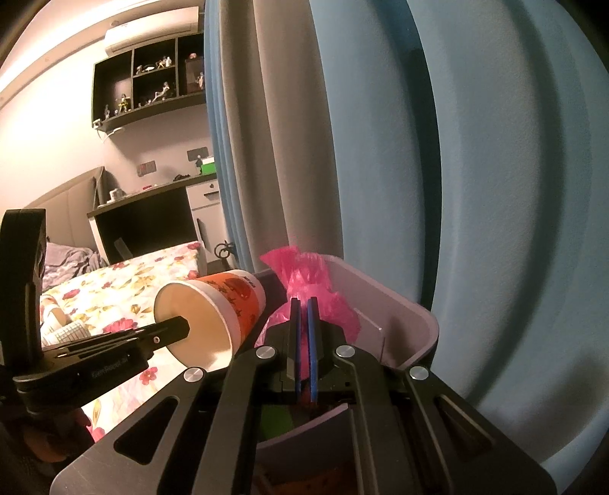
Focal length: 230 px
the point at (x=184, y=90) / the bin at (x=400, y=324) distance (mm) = 1856
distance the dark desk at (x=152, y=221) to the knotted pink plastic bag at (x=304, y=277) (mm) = 1603
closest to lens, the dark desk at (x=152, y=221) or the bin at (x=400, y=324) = bin
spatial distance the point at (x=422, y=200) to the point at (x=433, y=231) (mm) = 34
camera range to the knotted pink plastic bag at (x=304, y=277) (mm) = 174
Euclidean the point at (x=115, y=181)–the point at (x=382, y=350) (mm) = 2113
